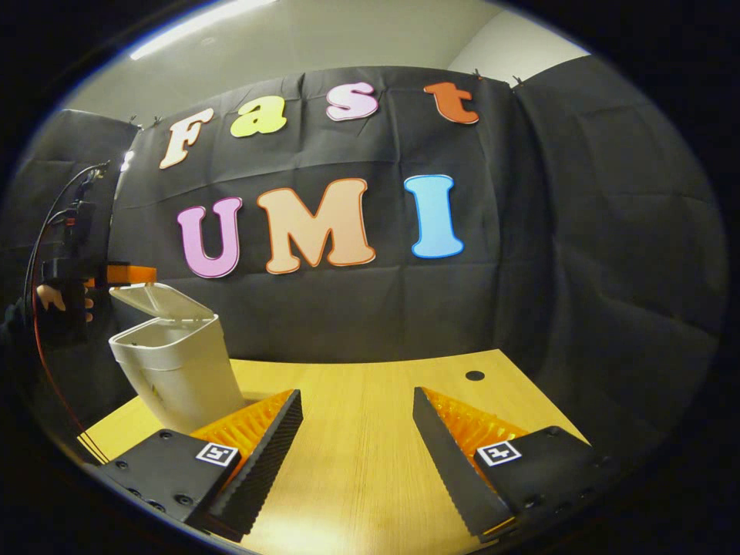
> Of the spot at (405, 191) and the wooden table seen at (361, 447), is the latter farther from the camera? Yes or no?
no
> depth of the bin seen at (180, 370)
Report lengths in cm. Answer in a sentence.
The camera is separated from the bin seen at (180, 370) by 28.7cm.
> Of the spot at (465, 210) and the spot at (379, 467), which has the smaller depth? Answer in a sentence.
Checking the spot at (465, 210) against the spot at (379, 467), the one with less depth is the spot at (379, 467).
> Camera distance of the spot at (410, 166)? Report lengths in cm. Answer in a sentence.
The camera's distance to the spot at (410, 166) comes out to 75.6cm.
> From this vantage point, how far off is the spot at (522, 348)? Report lengths in cm. Answer in a sentence.
Along the camera's viewing axis, the spot at (522, 348) is 78.1cm out.
> The spot at (210, 208) is how far from the camera? Report lengths in cm. Answer in a sentence.
The spot at (210, 208) has a depth from the camera of 77.5cm.
